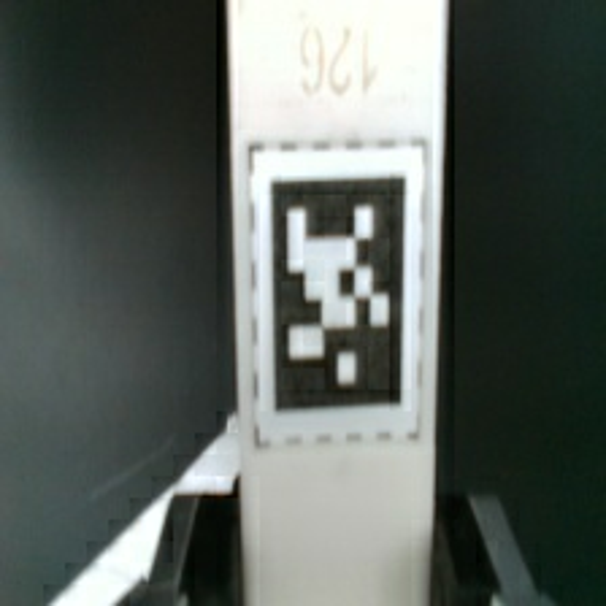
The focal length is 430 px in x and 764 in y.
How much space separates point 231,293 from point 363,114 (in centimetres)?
5.7

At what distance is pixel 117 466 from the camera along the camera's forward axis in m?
0.119

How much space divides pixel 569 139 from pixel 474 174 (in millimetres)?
27

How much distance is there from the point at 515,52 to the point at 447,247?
3.2 centimetres

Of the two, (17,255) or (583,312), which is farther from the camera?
(583,312)

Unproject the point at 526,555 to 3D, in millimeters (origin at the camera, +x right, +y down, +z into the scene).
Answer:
(81, 53, 158)

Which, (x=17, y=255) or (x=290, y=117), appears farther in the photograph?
(x=17, y=255)

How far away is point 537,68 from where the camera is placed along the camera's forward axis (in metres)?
0.109

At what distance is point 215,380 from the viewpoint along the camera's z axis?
11.7cm

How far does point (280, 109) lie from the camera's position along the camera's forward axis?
6.4cm

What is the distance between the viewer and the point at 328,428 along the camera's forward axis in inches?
2.72

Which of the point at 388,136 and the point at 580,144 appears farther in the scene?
the point at 580,144

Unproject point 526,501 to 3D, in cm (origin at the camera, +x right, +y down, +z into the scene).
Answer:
(7.6, 4.0, 15.0)

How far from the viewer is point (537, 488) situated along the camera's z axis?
5.87 inches

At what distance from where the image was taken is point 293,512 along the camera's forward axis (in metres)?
0.071

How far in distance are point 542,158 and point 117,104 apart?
0.107 metres

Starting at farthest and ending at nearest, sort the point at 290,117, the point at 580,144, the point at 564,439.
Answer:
the point at 564,439, the point at 580,144, the point at 290,117

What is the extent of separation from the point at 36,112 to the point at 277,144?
62 mm

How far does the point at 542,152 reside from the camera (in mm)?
115

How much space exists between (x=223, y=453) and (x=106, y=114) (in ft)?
0.194

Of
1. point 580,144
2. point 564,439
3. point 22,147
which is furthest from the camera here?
point 564,439

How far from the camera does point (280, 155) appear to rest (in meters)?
0.064

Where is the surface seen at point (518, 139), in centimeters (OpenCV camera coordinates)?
(5.5, -2.3, 11.3)
